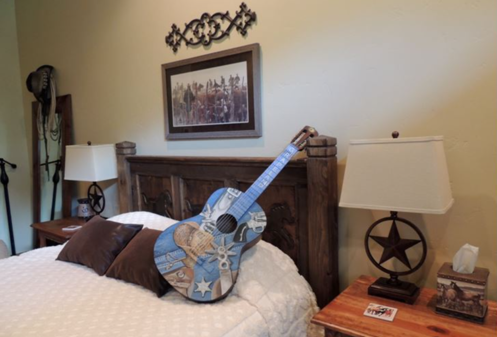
Not the length, the width: how wide is the table lamp @ 397,192?
About 1.4 feet, judging by the image.
Tell me: the black cowboy hat or the photograph in frame, which is nearer the camera?
The photograph in frame, it seems.
I need the length of the table lamp @ 397,192.
It's about 2.1 feet long.
What size is the guitar @ 219,235 along its longest edge?
It comes to about 3.1 feet.
Report the longest visible dimension of the brown leather pillow @ 98,243.
Best guess, 1.5 feet.
What distance separates the black cowboy hat @ 40,83 from the guitar @ 219,235?
Close to 7.7 feet.
